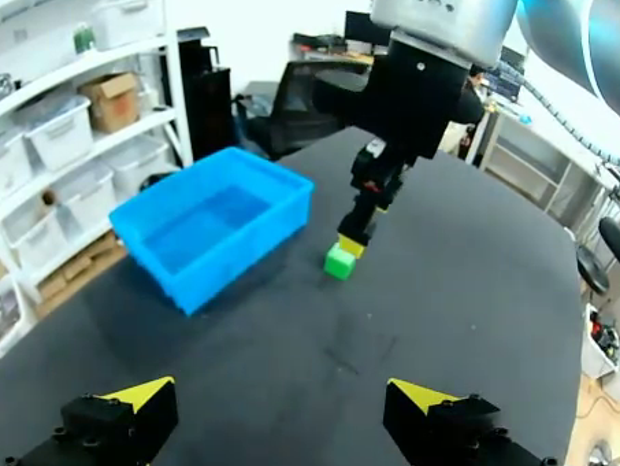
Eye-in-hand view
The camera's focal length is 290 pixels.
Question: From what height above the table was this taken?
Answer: ~27.9 centimeters

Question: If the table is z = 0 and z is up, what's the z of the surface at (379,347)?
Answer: ~0.0 centimeters

